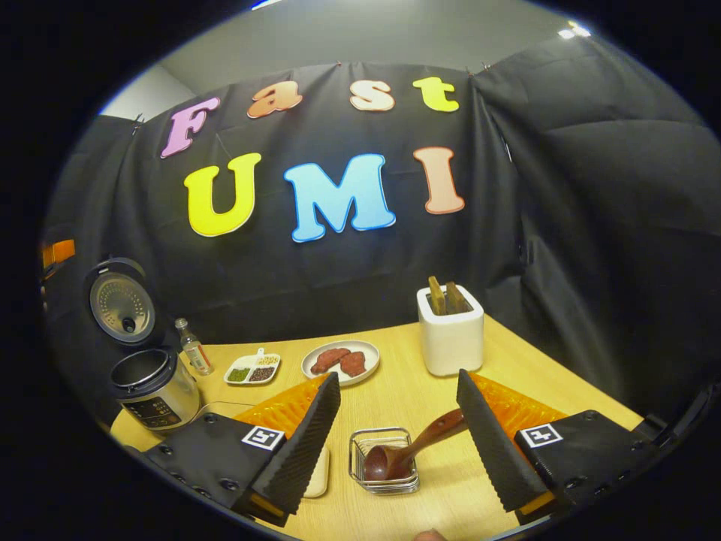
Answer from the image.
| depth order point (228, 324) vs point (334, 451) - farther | point (228, 324) |
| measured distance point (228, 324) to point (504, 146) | 1413 millimetres |
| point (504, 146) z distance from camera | 752 millimetres |
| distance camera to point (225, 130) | 690 millimetres |
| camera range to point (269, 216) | 804 millimetres |
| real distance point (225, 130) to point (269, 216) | 493 millimetres |
